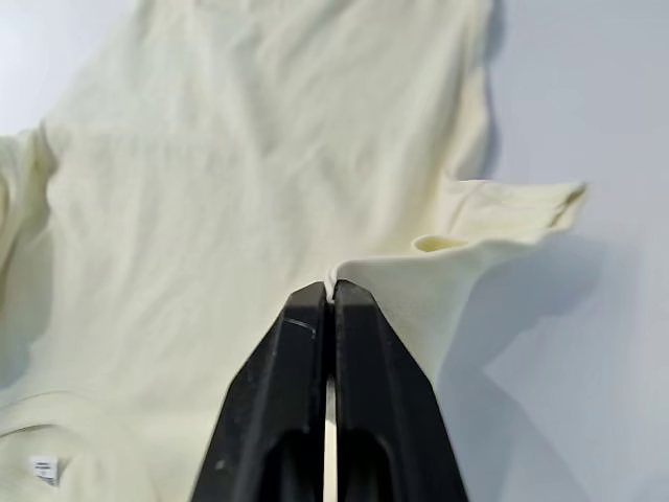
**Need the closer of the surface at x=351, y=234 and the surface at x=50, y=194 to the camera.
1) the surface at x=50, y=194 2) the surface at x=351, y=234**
2

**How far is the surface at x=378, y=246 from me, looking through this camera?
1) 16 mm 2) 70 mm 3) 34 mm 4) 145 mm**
4

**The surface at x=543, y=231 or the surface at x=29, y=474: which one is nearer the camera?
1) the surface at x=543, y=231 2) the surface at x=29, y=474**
1

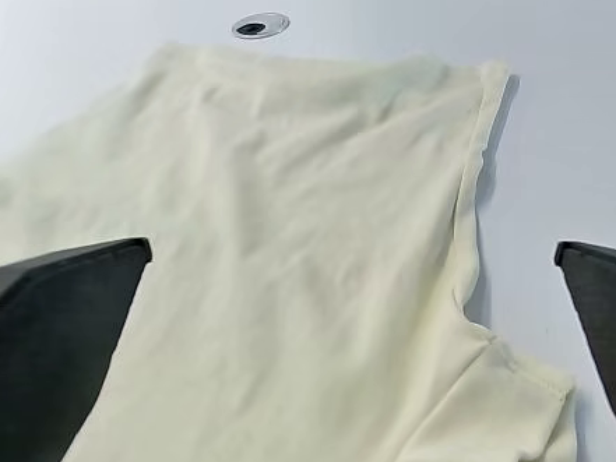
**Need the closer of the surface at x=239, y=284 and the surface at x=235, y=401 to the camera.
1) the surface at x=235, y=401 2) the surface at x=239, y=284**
1

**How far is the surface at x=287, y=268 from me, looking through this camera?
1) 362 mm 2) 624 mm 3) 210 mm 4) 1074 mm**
3

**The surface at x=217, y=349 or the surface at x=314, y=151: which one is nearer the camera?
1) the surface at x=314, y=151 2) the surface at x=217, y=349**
2

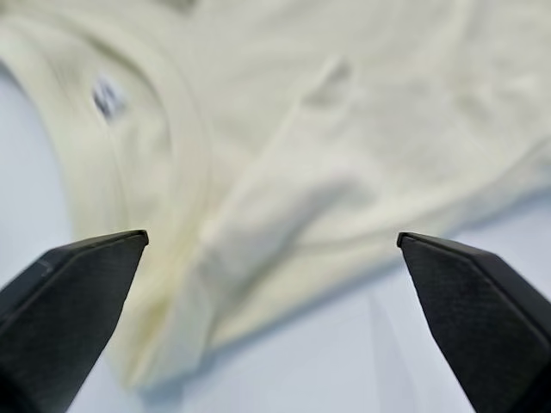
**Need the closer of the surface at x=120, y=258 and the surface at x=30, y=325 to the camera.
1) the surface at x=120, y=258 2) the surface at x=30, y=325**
2

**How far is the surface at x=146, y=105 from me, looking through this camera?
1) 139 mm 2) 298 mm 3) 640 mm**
1

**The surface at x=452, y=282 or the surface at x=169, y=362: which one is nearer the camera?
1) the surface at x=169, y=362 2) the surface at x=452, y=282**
2

